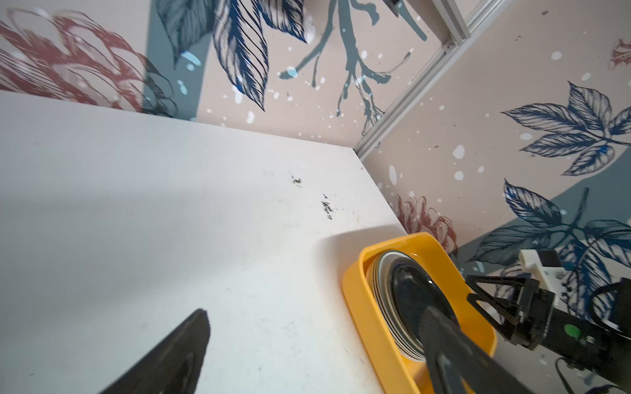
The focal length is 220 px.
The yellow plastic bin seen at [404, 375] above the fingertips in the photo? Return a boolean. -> False
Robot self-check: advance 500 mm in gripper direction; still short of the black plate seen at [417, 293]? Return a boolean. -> False
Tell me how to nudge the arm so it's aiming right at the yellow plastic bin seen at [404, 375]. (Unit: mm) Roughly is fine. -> Right by 121 mm, down by 246 mm
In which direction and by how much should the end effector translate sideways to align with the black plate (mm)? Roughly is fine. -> Right by 197 mm
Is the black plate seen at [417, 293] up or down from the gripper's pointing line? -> Down
